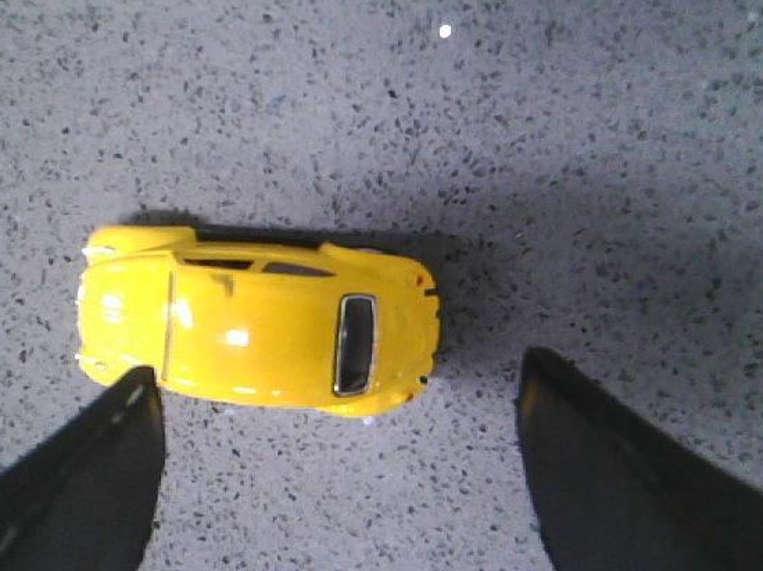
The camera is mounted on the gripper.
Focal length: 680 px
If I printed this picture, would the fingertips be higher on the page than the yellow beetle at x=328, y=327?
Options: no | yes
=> no
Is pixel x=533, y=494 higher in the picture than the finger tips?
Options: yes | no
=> no
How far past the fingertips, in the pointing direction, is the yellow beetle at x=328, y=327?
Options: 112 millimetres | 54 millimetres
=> 54 millimetres
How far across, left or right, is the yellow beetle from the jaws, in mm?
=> left by 5 millimetres
